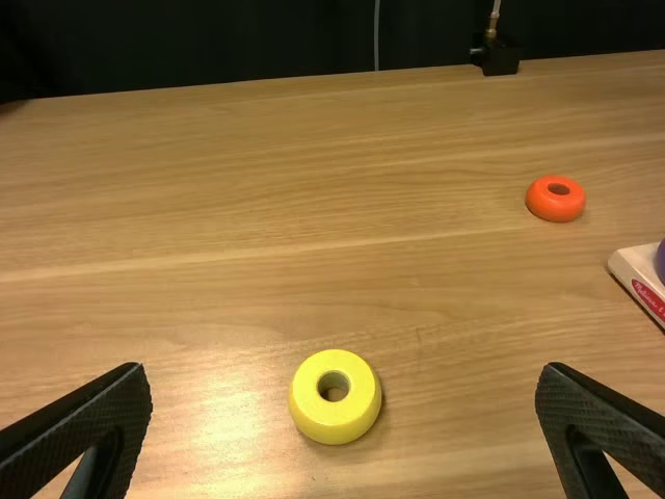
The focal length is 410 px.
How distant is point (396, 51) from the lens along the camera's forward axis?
23.21 inches

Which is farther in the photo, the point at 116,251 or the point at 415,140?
the point at 415,140

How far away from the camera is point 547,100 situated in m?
0.482

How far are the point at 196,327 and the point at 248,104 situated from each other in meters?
0.340

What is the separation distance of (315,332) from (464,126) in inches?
12.03

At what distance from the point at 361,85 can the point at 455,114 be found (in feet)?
0.463

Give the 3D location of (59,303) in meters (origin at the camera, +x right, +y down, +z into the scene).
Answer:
(-0.193, 0.039, 0.281)

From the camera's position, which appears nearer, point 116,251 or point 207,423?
point 207,423

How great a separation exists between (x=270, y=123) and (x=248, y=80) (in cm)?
18.1

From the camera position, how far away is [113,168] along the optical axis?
411 mm

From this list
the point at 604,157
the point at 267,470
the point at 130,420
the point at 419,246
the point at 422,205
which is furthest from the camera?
the point at 604,157

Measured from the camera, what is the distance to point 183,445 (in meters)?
0.207

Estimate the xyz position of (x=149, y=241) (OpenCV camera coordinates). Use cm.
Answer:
(-15.0, -0.5, 32.5)

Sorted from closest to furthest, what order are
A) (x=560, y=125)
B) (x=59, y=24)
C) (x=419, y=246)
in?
(x=419, y=246) → (x=560, y=125) → (x=59, y=24)

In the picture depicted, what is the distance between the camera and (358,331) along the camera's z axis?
254 millimetres

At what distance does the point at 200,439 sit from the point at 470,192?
27.9 cm

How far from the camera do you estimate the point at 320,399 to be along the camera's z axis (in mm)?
201

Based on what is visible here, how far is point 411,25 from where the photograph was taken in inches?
22.60

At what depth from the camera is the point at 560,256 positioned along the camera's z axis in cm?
29.3

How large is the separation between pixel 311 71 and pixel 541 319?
1.619 ft

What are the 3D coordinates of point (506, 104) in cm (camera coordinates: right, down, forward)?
(20.1, -16.9, 47.7)

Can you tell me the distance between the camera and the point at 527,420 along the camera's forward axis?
0.682ft

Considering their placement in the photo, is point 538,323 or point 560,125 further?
point 560,125
